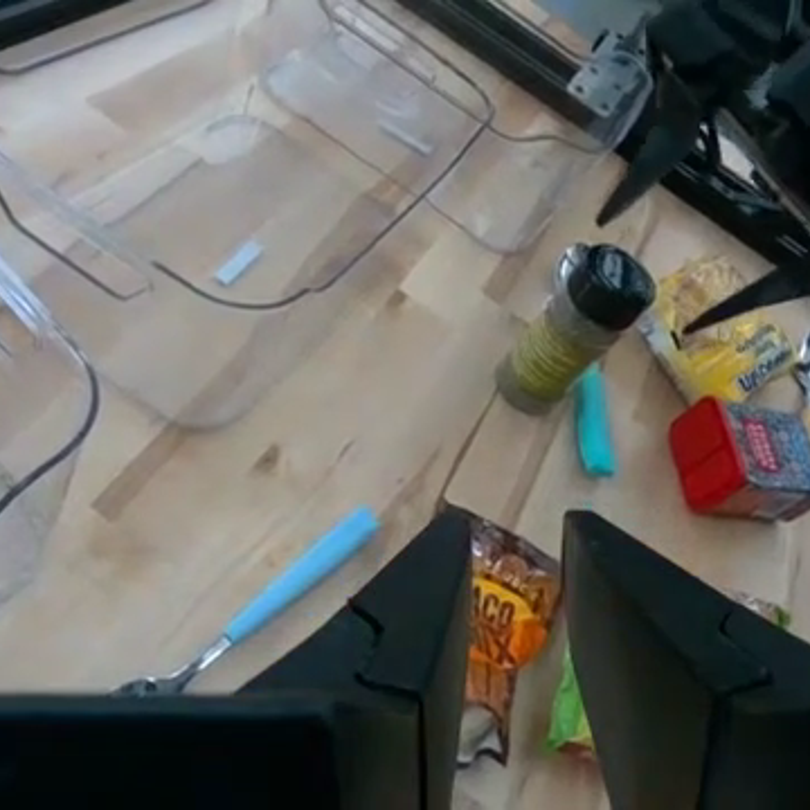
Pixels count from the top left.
The light blue utensil handle at pixel (349, 536) sits 9.6 in from the gripper's fingertips.
The Euclidean distance from the gripper fingertips to the spice jar at pixel (606, 293) is 11.1 in.
